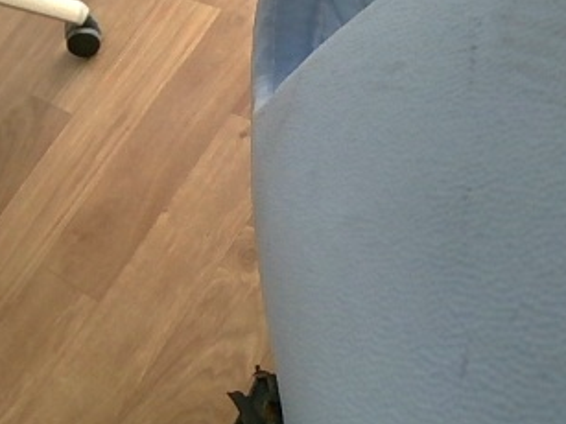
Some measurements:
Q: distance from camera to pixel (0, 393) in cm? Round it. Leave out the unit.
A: 74
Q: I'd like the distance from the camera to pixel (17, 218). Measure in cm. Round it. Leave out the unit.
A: 85
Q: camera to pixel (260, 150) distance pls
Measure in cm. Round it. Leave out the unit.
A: 9
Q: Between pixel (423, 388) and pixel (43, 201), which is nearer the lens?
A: pixel (423, 388)
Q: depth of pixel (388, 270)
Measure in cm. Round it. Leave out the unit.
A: 7
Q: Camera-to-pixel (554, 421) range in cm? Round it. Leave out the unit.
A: 6
